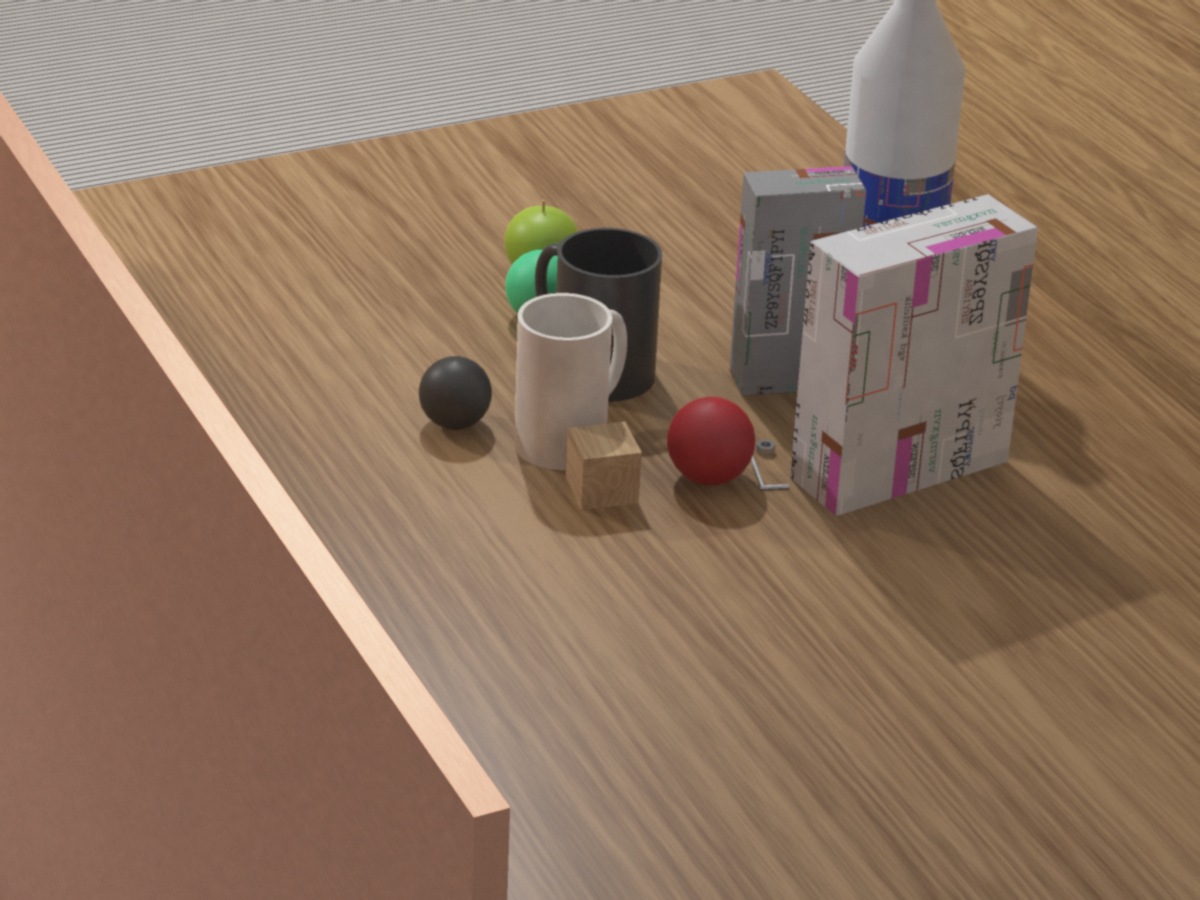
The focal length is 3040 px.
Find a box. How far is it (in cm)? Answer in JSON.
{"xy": [782, 267], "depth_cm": 235.3}
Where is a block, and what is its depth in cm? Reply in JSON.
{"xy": [603, 465], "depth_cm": 224.5}
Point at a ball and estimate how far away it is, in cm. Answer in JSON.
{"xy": [711, 441], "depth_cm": 225.4}
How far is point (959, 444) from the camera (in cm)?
230.2
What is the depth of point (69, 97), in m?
4.424
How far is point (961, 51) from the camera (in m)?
2.953
